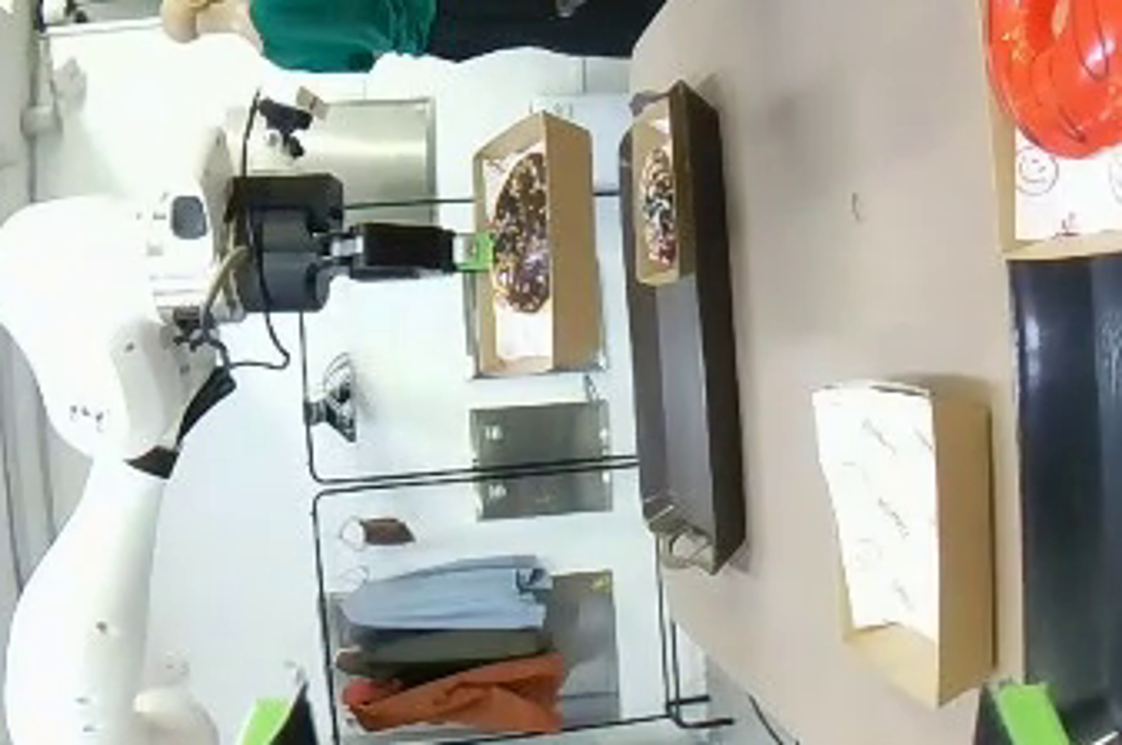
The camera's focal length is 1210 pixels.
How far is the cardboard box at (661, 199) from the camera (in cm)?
98.2
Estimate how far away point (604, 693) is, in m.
4.353
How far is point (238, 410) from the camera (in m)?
4.228
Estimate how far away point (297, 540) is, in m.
4.237
